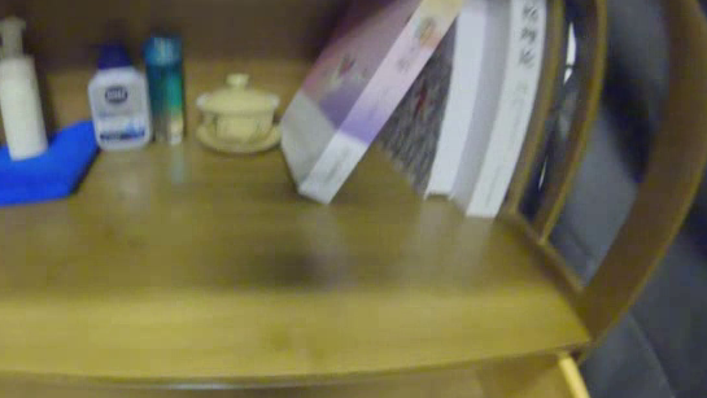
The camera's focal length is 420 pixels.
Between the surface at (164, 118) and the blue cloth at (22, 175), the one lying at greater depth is the surface at (164, 118).
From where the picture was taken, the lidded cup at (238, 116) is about 37.6 cm away.
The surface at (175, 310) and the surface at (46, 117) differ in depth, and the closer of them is the surface at (175, 310).
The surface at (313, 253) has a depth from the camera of 28.1 cm.
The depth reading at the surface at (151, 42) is 35.4 cm.
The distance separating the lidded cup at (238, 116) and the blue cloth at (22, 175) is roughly 20.7 cm.
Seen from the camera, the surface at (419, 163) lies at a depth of 39.7 cm.
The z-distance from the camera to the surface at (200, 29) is 38.8 cm.
